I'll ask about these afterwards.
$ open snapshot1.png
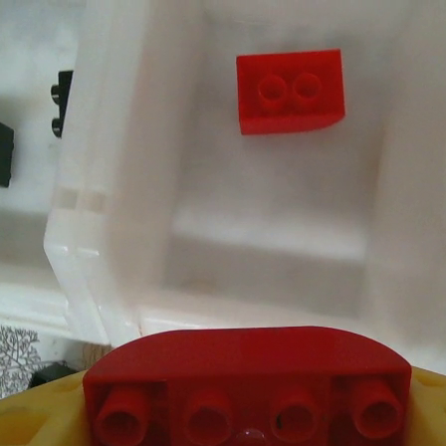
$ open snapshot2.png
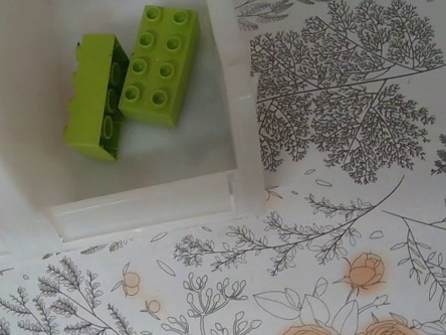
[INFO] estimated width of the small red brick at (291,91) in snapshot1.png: 4.7 centimetres
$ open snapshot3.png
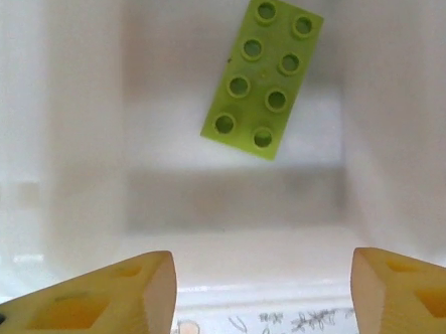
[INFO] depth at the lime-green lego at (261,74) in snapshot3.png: 15.9 centimetres
